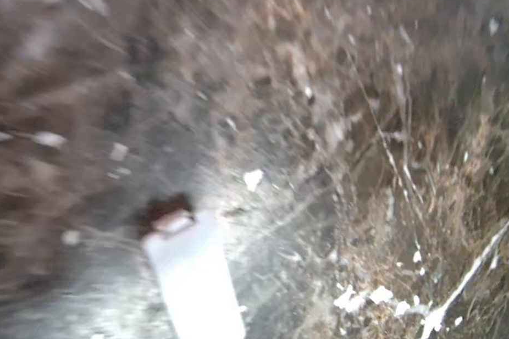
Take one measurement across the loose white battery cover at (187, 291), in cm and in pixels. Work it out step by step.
True size ≈ 2.5 cm
Endpoints: (163, 300), (230, 275)
Apparent size = sqrt((230 - 163)^2 + (300 - 275)^2) = 72 px
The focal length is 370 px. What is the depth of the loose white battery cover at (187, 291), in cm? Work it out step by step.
Distance from the camera = focal length * true size / apparent size = 370 * 2.5 / 72 = 12.8 cm
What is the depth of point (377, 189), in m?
0.173
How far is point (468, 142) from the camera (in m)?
0.196
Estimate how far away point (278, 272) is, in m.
0.157
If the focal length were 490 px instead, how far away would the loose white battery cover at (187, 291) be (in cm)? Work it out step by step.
Distance from the camera = focal length * true size / apparent size = 490 * 2.5 / 72 = 17.0 cm
